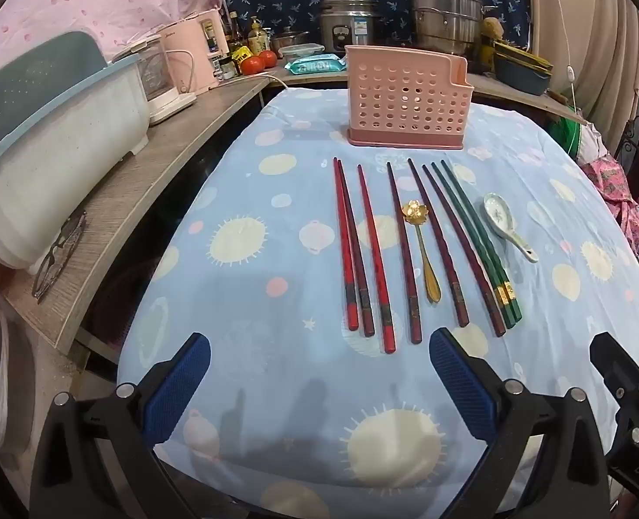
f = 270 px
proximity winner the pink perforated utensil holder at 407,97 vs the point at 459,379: point at 459,379
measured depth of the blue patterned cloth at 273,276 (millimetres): 239
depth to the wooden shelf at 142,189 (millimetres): 285
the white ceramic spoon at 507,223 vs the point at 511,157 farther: point at 511,157
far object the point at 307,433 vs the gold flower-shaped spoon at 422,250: gold flower-shaped spoon at 422,250
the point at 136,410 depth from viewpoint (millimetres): 58
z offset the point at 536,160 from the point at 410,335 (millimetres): 141
